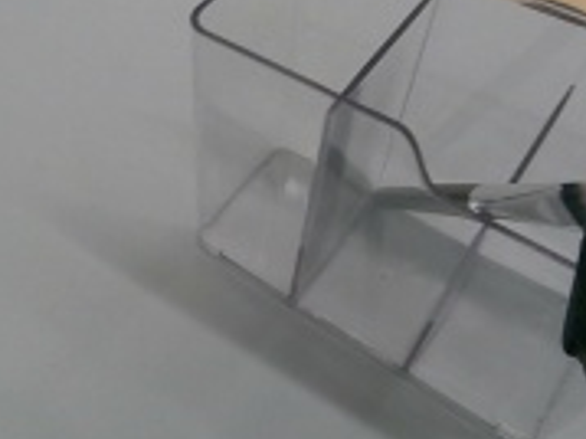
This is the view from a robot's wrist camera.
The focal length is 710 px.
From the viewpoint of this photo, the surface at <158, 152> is 11 inches away.
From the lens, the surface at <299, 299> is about 10 inches away.
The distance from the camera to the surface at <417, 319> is 8 inches.
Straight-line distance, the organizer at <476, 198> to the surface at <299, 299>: 4 inches.
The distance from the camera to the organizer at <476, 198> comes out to 7 inches.
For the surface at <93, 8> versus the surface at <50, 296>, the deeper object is the surface at <93, 8>.
